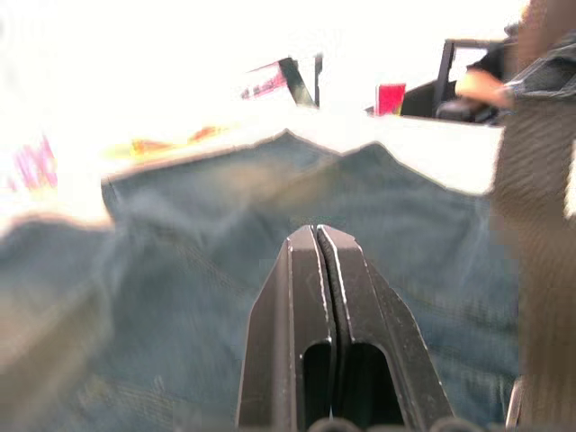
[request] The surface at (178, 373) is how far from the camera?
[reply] The distance from the camera to the surface at (178, 373) is 19.8 centimetres.
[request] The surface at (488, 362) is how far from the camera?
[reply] The distance from the camera to the surface at (488, 362) is 18.4 centimetres.
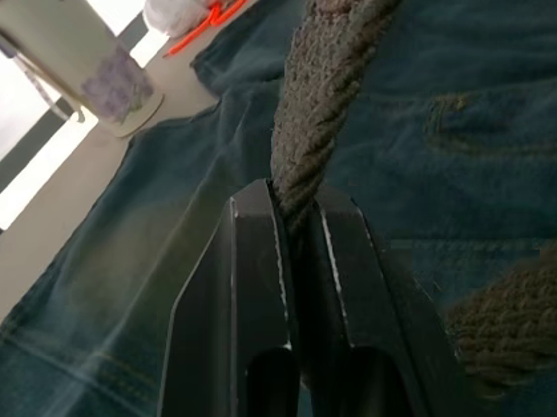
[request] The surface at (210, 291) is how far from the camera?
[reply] The distance from the camera to the surface at (210, 291) is 6.9 centimetres.
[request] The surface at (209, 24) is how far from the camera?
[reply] The distance from the camera to the surface at (209, 24) is 56.1 centimetres.
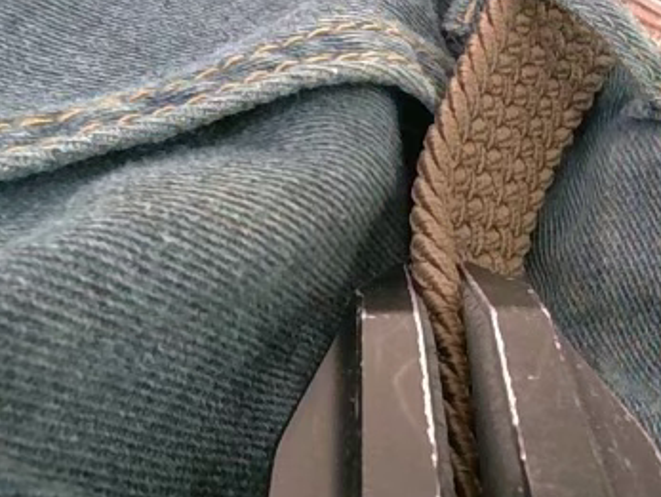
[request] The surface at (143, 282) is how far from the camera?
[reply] The distance from the camera to the surface at (143, 282) is 7.2 centimetres.
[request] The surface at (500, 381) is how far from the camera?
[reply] The distance from the camera to the surface at (500, 381) is 6.7 centimetres.
